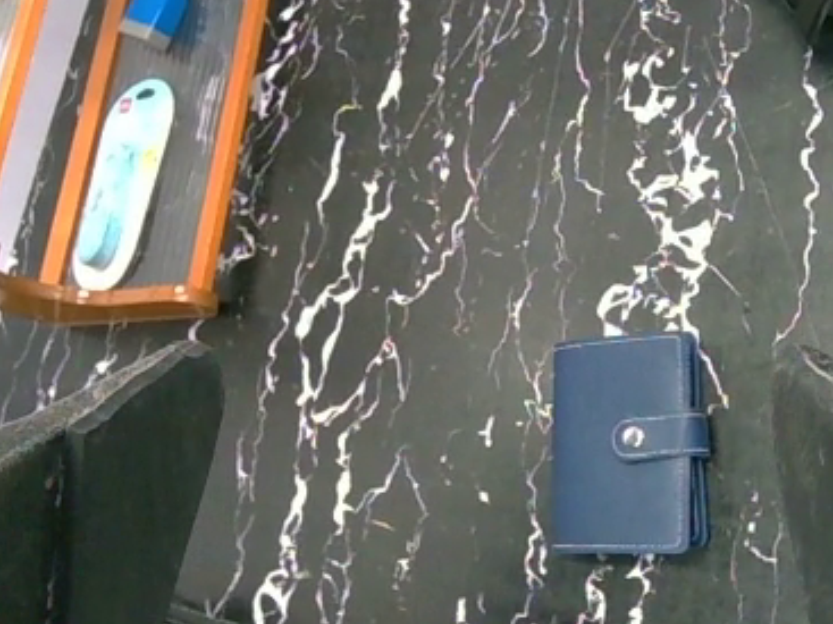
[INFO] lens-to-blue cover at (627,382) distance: 0.479 m.
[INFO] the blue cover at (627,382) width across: 0.079 m.
